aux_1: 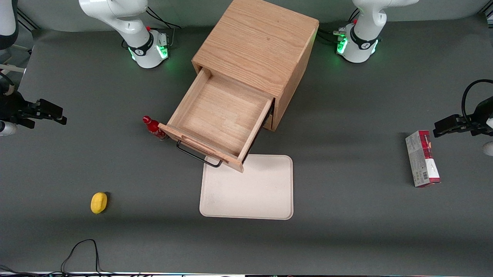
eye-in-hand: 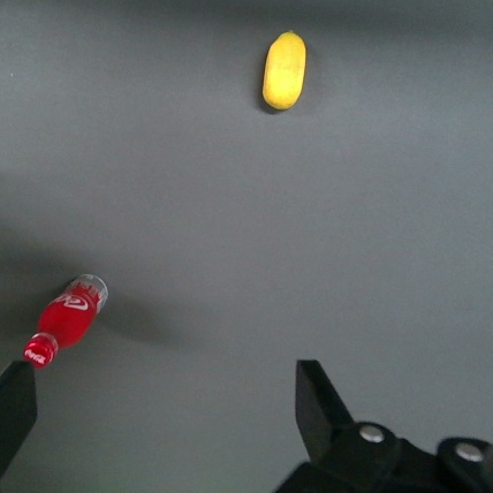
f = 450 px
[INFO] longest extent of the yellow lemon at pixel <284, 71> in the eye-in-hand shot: 3.5 inches.
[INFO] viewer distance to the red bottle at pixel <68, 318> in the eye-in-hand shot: 18.8 inches.
